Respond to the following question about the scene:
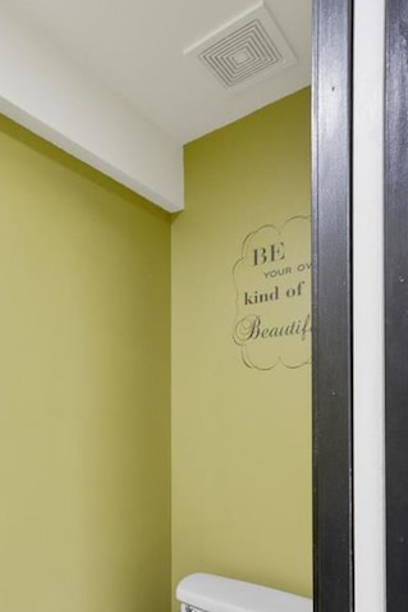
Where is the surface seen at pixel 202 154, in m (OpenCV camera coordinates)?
(-0.02, -0.49, 1.87)

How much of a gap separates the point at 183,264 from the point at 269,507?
895 mm

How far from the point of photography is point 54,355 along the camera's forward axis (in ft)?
4.33

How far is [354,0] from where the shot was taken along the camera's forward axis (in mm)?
582

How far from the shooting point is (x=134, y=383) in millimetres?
1595

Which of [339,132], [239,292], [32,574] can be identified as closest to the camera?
[339,132]

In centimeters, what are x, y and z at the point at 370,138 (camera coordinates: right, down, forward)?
(15, -15, 55)

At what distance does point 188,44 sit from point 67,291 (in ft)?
2.29

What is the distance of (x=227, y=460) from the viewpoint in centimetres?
160

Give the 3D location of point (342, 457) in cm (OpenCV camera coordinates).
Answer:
(13, 15, 48)

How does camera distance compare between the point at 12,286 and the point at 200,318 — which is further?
the point at 200,318

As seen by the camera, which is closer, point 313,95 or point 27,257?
point 313,95

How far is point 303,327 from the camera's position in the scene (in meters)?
1.56

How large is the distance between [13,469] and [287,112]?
1.33 metres

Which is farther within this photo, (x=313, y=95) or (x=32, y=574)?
(x=32, y=574)

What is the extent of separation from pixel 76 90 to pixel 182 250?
24.1 inches

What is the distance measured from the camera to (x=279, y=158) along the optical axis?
5.60 feet

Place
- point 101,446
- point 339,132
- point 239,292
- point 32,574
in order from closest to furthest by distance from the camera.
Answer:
point 339,132, point 32,574, point 101,446, point 239,292

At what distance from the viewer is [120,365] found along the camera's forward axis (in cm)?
155

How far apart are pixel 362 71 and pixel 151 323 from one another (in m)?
1.23

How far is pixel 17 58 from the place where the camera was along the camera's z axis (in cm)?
129

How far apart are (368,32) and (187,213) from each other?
131cm

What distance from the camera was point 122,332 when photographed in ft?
5.18
